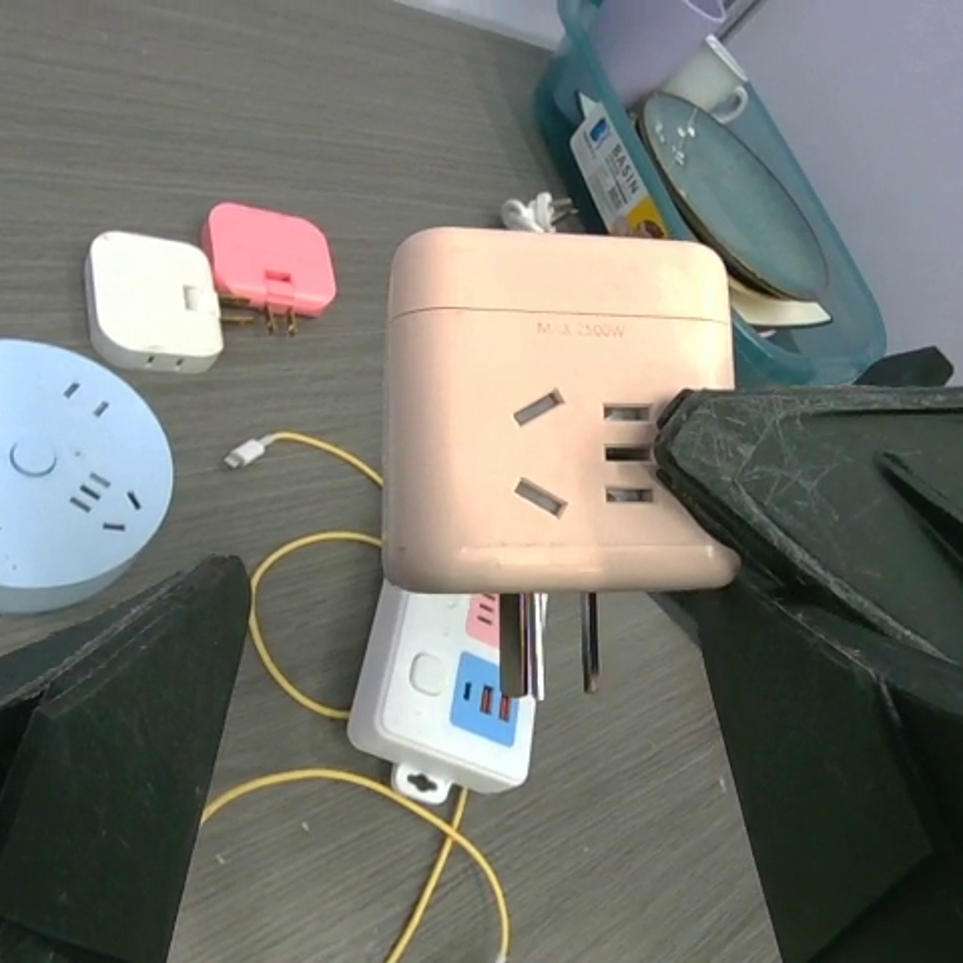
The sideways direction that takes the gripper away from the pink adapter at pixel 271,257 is right.
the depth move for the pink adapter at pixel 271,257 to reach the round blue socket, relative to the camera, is closer
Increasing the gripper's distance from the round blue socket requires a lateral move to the right.
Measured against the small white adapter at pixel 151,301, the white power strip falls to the right in the image.
